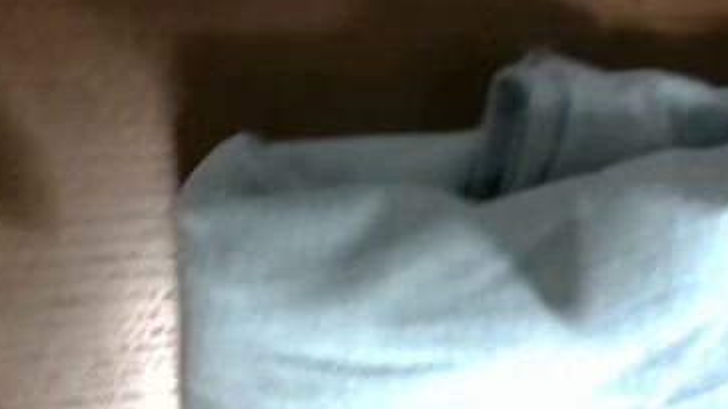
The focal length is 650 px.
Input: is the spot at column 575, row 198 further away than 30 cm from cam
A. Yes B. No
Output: B. No
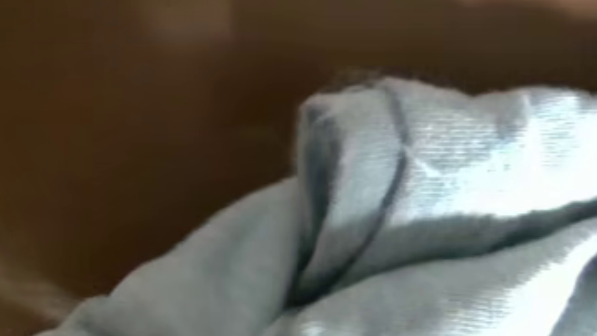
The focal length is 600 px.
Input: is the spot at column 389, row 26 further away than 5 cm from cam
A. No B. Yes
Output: B. Yes
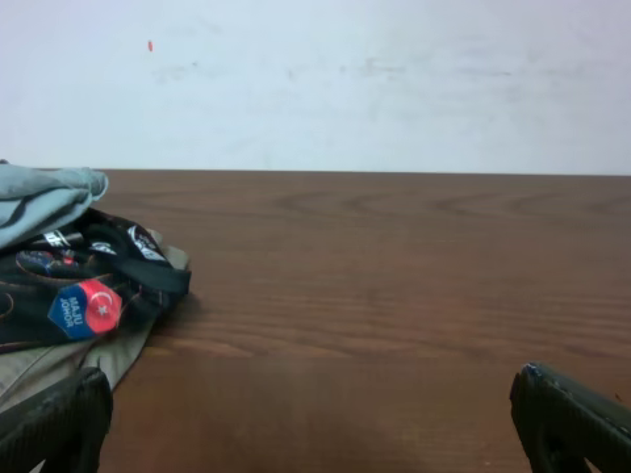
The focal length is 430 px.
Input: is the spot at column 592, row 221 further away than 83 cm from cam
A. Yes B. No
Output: B. No
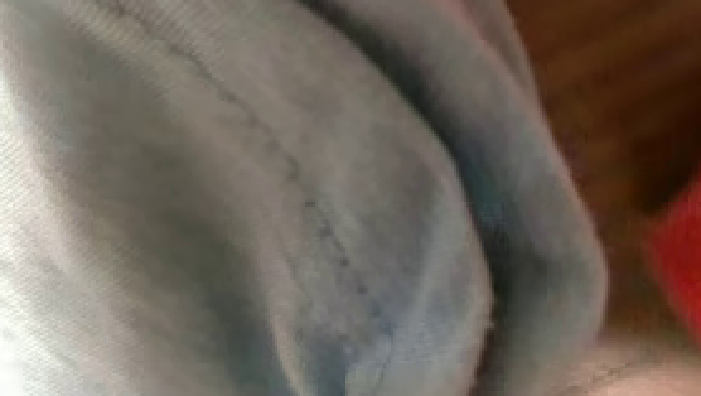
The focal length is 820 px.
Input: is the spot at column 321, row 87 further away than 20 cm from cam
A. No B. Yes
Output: A. No
